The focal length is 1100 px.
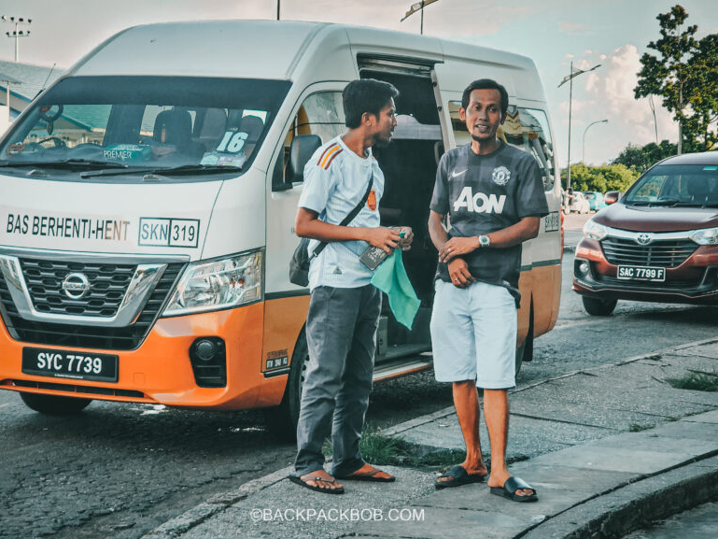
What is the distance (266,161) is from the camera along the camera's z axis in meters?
5.76

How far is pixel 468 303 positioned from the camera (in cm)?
475

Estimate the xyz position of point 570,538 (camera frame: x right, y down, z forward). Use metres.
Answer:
(0.78, 0.99, 4.08)

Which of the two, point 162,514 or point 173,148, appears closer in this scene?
point 162,514

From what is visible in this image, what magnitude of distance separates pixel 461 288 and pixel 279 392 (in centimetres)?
147

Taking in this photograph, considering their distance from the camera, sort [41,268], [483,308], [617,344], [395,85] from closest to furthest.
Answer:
1. [483,308]
2. [41,268]
3. [395,85]
4. [617,344]

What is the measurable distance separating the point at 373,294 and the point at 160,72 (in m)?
2.37

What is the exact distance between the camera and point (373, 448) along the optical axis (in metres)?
5.42

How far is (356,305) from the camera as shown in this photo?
467cm

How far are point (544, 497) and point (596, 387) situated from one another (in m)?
3.33

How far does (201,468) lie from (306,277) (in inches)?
54.0

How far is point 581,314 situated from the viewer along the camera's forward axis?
43.3 ft

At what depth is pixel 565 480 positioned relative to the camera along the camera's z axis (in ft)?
16.1

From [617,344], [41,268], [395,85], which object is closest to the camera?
[41,268]

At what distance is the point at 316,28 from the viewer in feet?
21.4

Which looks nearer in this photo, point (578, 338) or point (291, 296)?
point (291, 296)

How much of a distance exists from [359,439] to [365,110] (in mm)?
1441

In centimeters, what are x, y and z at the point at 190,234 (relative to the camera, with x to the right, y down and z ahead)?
(-83, -17, 545)

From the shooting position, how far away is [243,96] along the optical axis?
20.0 feet

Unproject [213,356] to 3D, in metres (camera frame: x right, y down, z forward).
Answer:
(-0.72, 0.43, 5.44)

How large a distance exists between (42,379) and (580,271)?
319 inches

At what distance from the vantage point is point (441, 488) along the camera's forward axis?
15.6 feet
